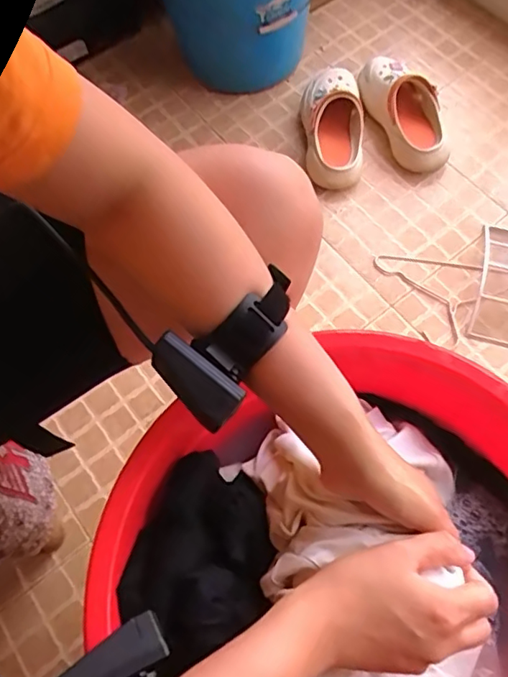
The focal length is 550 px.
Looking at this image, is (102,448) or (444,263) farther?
(444,263)

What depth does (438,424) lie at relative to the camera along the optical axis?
52.4cm

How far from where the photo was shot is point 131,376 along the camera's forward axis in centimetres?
92.6

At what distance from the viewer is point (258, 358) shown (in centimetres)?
38.2

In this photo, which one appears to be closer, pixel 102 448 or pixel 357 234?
pixel 102 448

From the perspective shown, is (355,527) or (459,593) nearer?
(459,593)

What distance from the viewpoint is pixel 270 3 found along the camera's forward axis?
0.942m

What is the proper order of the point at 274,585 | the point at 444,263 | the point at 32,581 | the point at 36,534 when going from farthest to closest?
1. the point at 444,263
2. the point at 32,581
3. the point at 36,534
4. the point at 274,585

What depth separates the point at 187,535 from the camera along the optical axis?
0.434 metres

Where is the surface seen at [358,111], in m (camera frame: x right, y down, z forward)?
(0.199, -0.433, 1.035)

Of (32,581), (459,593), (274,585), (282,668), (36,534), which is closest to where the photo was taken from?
(282,668)

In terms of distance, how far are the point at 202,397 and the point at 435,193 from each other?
2.685 feet

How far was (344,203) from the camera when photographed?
104.8 cm

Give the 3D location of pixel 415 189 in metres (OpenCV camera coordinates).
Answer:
(0.311, -0.287, 1.040)

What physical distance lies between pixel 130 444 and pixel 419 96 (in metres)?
0.825

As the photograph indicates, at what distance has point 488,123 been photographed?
108.8cm

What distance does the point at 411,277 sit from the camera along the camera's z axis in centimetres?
97.3

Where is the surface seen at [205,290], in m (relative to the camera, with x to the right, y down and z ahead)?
(-0.033, -0.033, 0.381)

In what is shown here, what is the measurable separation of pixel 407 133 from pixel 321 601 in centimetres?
91.6

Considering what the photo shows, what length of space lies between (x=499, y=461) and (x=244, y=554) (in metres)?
0.242

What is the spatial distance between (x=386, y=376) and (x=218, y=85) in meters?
0.803

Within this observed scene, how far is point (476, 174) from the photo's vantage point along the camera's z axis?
1041 millimetres

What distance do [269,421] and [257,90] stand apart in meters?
0.808
